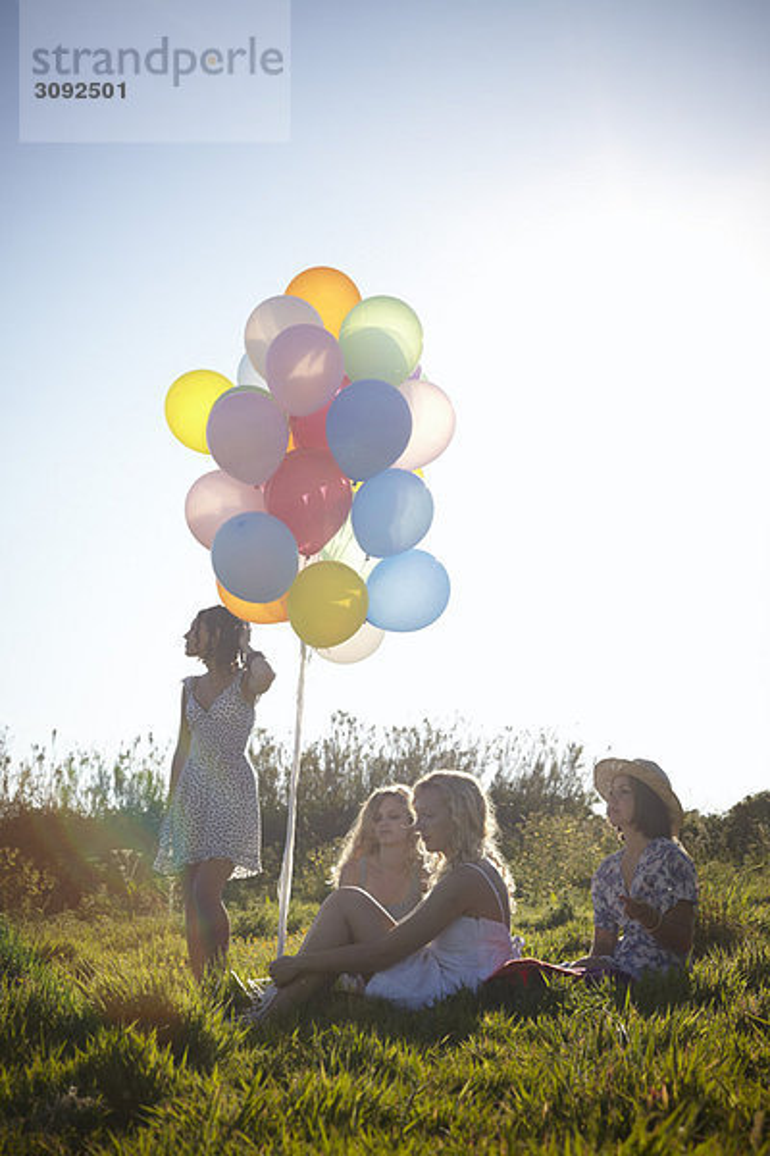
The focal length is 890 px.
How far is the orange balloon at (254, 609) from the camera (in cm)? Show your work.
Opposite edges: (220, 600), (287, 615)
Physical size ~ 33.9 cm
Apparent size = sqrt((287 - 220)**2 + (615 - 600)**2) = 69 px
Distance from the camera = focal length * physical size / apparent size = 890 * 33.9 / 69 = 437.3 cm
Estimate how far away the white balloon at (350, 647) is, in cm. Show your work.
Opposite edges: (328, 662), (383, 631)
Physical size ~ 32.8 cm
Apparent size = sqrt((383 - 328)**2 + (662 - 631)**2) = 63 px
Distance from the camera = focal length * physical size / apparent size = 890 * 32.8 / 63 = 463.4 cm
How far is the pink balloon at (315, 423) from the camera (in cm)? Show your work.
Opposite edges: (345, 378), (319, 451)
Physical size ~ 36.8 cm
Apparent size = sqrt((345 - 319)**2 + (451 - 378)**2) = 77 px
Distance from the camera = focal length * physical size / apparent size = 890 * 36.8 / 77 = 425.4 cm
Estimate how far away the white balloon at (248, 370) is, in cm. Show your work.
Opposite edges: (241, 356), (264, 388)
Physical size ~ 20.8 cm
Apparent size = sqrt((264 - 241)**2 + (388 - 356)**2) = 39 px
Distance from the camera = focal length * physical size / apparent size = 890 * 20.8 / 39 = 474.7 cm
